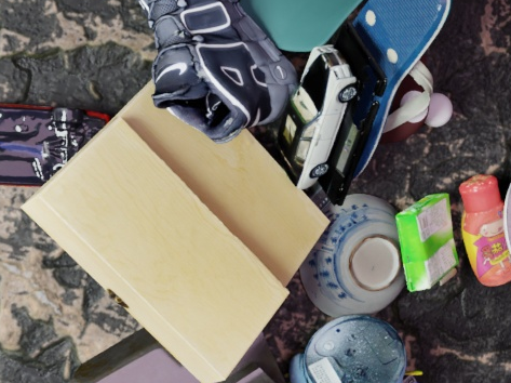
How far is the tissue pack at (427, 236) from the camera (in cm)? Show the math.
Edges: (421, 198), (434, 286)
Real size ≈ 10.5 cm
Apparent size = √((434 − 421)² + (286 − 198)²) = 89 px
Focal length ≈ 990 px
Depth = focal length × real size ÷ apparent size = 990 × 10.5 ÷ 89 = 116.8 cm
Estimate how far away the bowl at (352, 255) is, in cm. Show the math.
Edges: (352, 194), (352, 314)
Real size ≈ 14.1 cm
Apparent size = 314 − 194 = 120 px
Depth = focal length × real size ÷ apparent size = 990 × 14.1 ÷ 120 = 116.3 cm
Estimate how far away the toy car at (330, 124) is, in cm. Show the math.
Edges: (360, 36), (296, 186)
Real size ≈ 17.0 cm
Apparent size = √((360 − 296)² + (186 − 36)²) = 163 px
Depth = focal length × real size ÷ apparent size = 990 × 17.0 ÷ 163 = 103.3 cm
